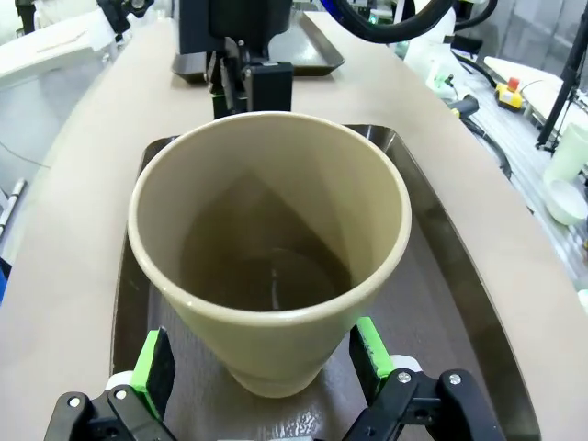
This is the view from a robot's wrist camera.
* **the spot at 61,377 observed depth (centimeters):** 20
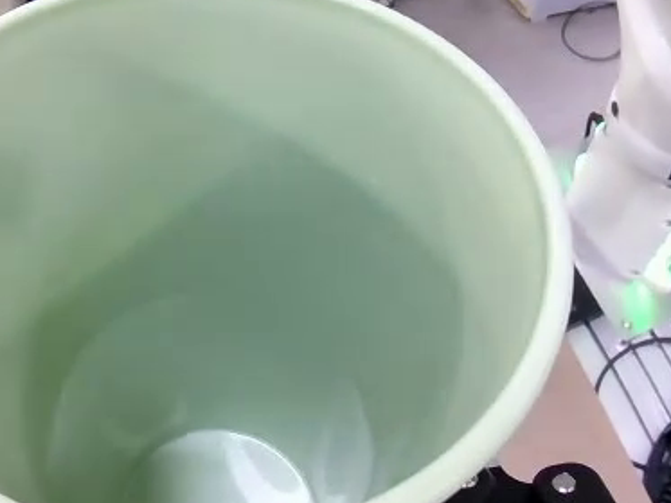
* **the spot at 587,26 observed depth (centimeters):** 196
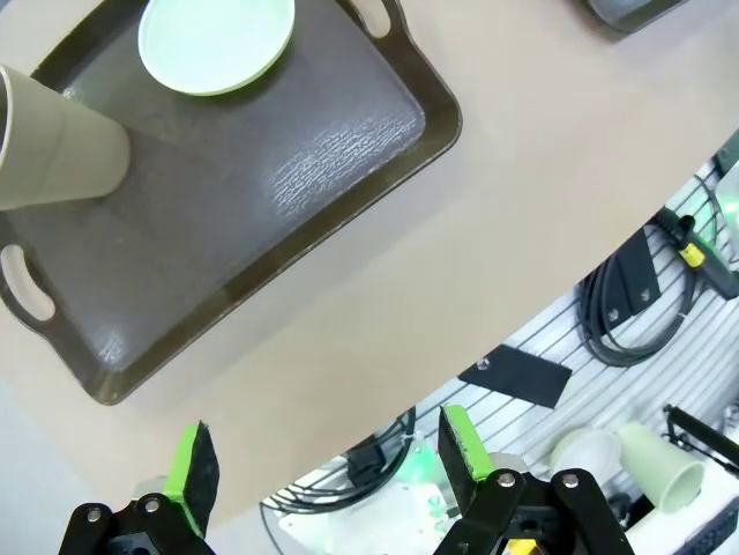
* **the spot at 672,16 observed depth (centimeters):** 29
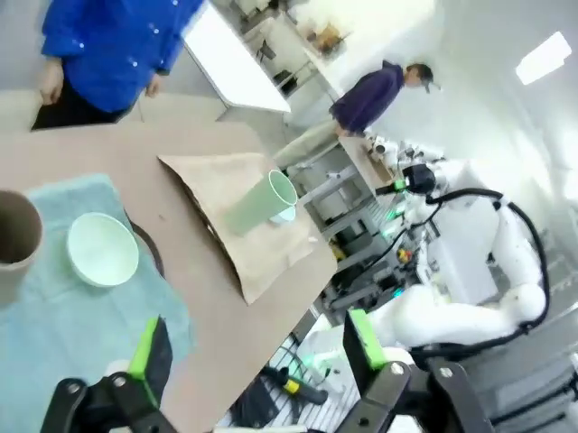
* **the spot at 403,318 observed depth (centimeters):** 77
